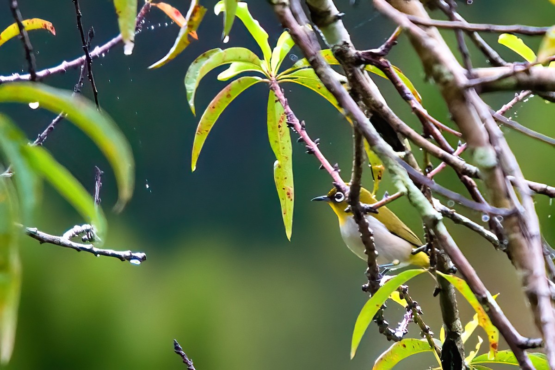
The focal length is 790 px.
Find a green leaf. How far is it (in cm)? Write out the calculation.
Pixel: (282, 160)
Edges: (271, 89), (289, 239)
Size in the image = sqrt((289 - 271)^2 + (239 - 89)^2) = 151 px
True size ≈ 9.7 cm
Distance from the camera = focal length * true size / size in the image = 790 * 9.7 / 151 = 50.7 cm
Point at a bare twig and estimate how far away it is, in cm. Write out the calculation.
Pixel: (85, 247)
Edges: (25, 231), (144, 259)
Size in the image = sqrt((144 - 25)^2 + (259 - 231)^2) = 122 px
True size ≈ 8.1 cm
Distance from the camera = focal length * true size / size in the image = 790 * 8.1 / 122 = 52.5 cm
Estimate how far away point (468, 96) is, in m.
0.35
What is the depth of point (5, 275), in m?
0.33
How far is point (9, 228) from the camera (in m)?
0.33
